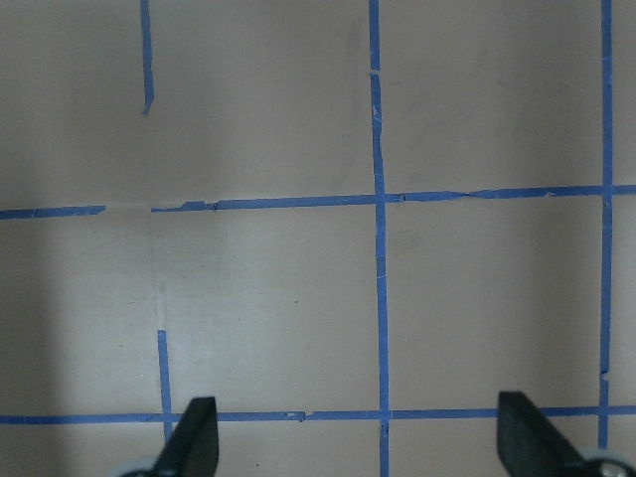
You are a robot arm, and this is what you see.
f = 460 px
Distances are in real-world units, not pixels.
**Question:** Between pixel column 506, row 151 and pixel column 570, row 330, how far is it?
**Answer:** 20.4 centimetres

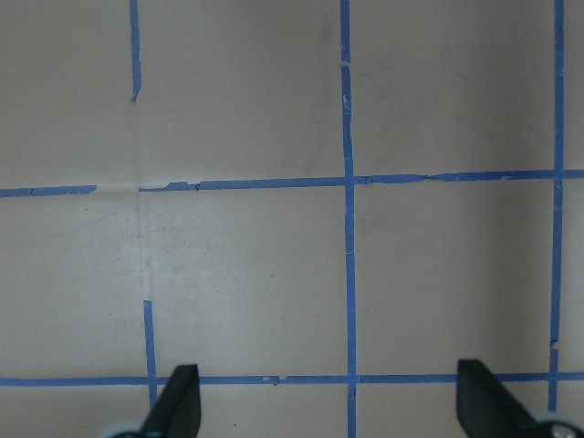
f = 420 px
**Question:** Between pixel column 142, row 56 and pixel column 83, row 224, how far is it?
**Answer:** 21.2 centimetres

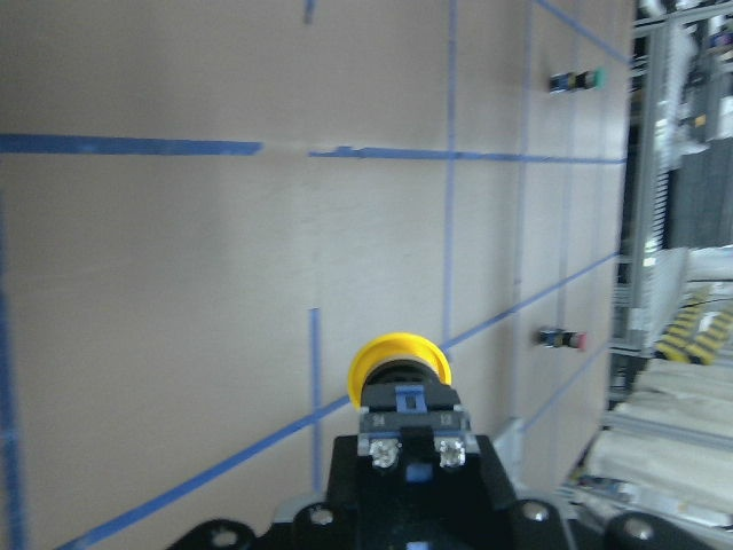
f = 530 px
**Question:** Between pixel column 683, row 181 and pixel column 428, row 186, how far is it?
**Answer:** 174.7 centimetres

